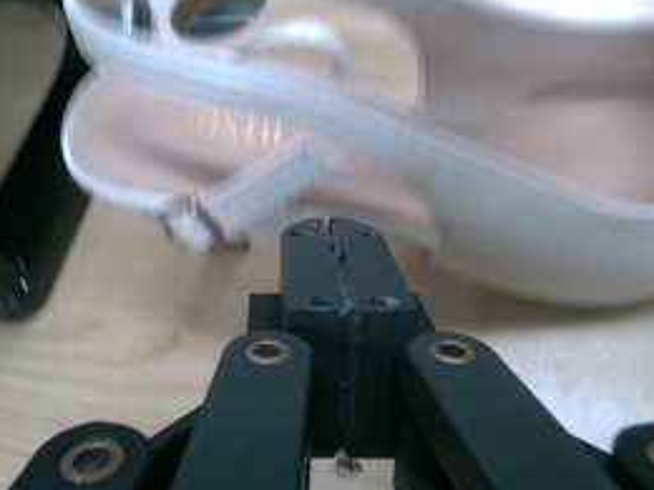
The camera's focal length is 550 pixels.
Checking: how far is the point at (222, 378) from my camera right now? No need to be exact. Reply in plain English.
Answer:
Depth: 0.07 m.
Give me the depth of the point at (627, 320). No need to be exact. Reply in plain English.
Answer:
I'd say 0.16 m.
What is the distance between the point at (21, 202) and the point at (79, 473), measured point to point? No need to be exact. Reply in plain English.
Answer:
Just about 0.19 m.
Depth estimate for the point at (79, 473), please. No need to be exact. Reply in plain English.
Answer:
The camera is 0.05 m from the point at (79, 473).
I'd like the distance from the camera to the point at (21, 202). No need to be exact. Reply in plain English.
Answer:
About 0.21 m.
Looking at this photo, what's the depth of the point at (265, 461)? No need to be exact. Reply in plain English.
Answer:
It's about 0.05 m away.
